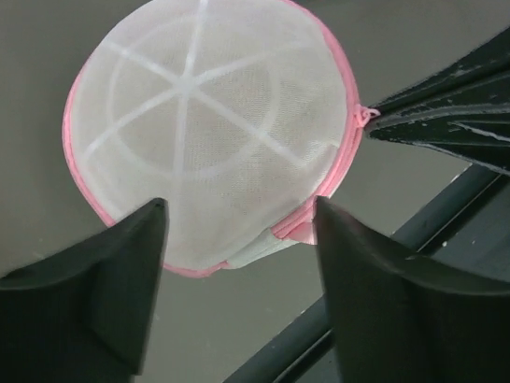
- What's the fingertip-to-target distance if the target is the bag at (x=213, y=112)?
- That's about 48 mm.
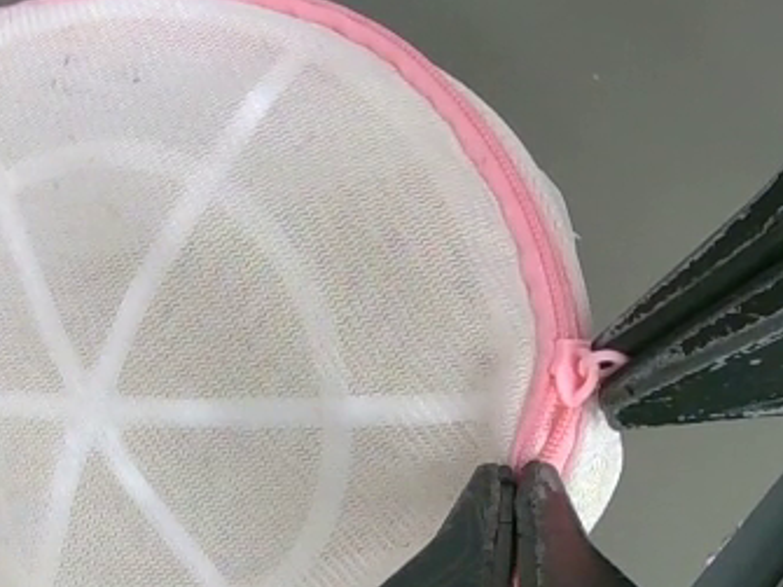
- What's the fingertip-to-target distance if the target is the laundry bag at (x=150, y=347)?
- That's about 65 mm.
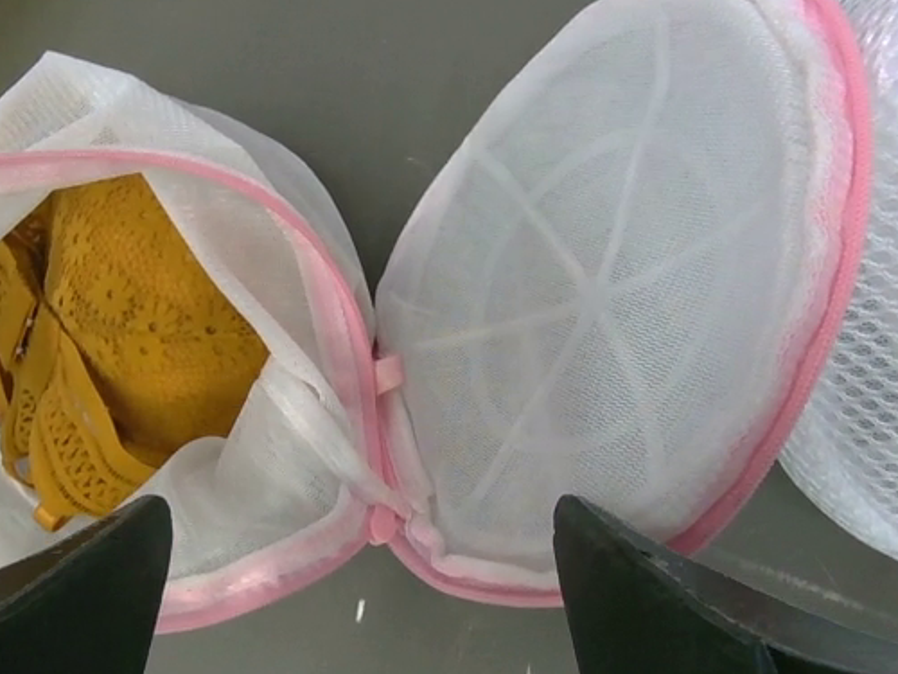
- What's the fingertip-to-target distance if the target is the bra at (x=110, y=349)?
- That's about 111 mm.
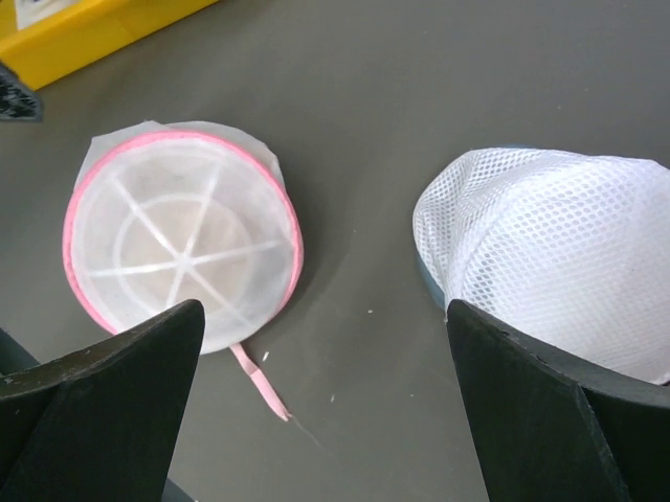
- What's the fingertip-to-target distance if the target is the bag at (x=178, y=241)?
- That's about 157 mm.
